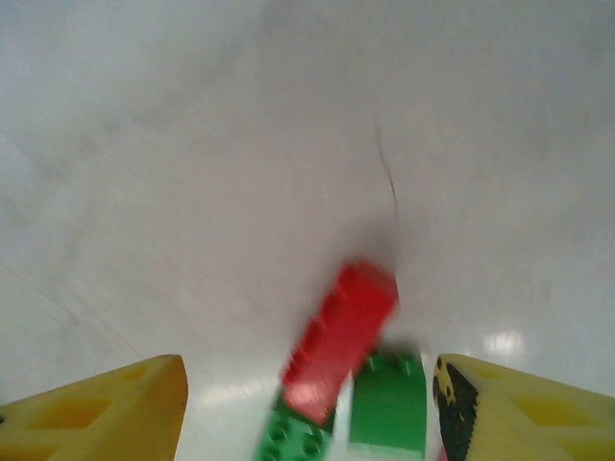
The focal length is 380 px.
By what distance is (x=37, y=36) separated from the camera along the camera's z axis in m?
0.182

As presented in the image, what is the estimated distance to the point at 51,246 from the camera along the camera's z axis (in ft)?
0.668

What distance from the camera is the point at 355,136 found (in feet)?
0.539

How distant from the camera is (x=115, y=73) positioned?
0.587 ft

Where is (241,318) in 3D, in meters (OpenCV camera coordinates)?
(-0.031, 0.044, 0.191)

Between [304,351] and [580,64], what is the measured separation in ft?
0.518

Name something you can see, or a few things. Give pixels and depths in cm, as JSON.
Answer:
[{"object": "red brick", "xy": [341, 340], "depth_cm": 15.1}]

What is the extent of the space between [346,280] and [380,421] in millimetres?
59

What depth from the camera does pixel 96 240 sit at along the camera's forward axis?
19.8 cm

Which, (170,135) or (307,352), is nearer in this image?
(307,352)

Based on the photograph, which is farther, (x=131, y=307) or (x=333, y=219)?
(x=131, y=307)

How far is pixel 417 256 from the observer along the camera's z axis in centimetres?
16.9

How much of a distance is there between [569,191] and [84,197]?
0.226 meters

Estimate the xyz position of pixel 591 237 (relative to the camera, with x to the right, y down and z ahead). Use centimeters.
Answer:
(11.9, 0.2, 15.5)

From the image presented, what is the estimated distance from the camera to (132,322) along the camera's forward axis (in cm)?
20.3

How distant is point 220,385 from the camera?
0.200 m

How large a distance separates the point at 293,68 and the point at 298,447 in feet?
0.566

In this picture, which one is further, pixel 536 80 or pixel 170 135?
pixel 170 135
